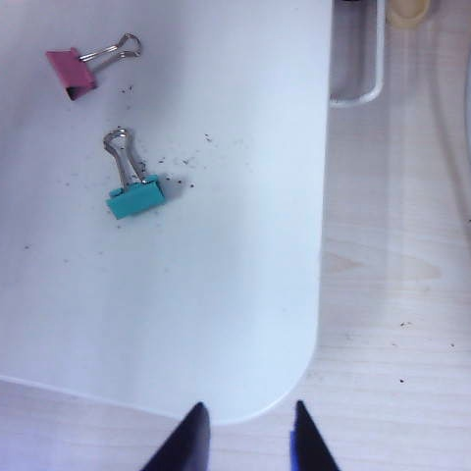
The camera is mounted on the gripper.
(1) Need to align with the pink clip at 76,76: what's my horizontal and vertical correction, in cm?
Solution: Left by 11cm / up by 3cm.
(2) Could you tell me how far to the left or right the teal clip at 134,198 is from the fingers, in cm?
Solution: Left by 7cm.
